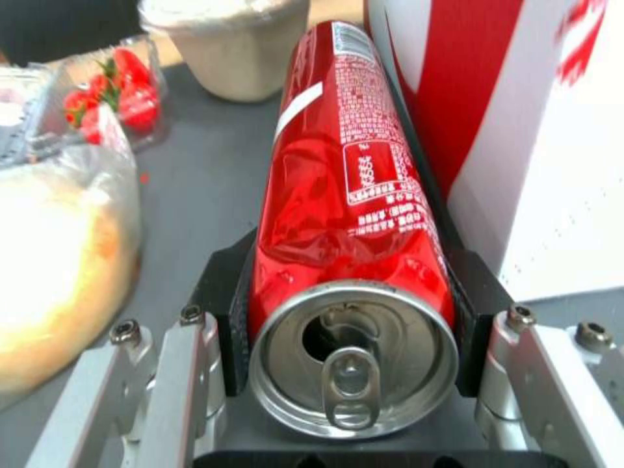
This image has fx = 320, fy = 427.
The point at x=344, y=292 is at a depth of 7.6 centimeters.
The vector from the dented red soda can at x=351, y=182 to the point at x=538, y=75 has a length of 5.3 centimeters.
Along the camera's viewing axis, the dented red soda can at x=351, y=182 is 9.3 centimeters out.
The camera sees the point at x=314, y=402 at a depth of 9.7 centimeters.
